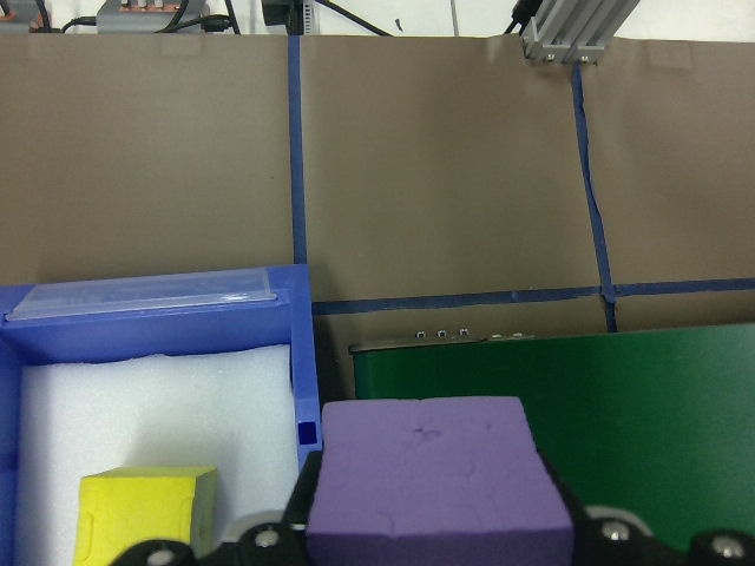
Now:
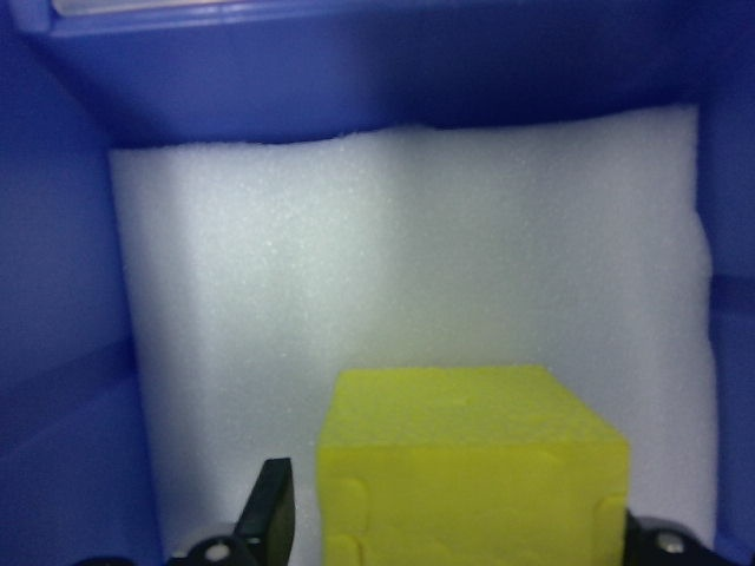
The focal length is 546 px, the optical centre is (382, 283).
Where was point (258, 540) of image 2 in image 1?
on the gripper
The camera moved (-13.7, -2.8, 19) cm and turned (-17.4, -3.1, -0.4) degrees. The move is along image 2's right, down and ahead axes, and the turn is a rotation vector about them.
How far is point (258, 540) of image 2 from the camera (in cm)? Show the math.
In image 1: it moves with the camera, so can't triangulate
Estimated depth ≈ 11.2 cm
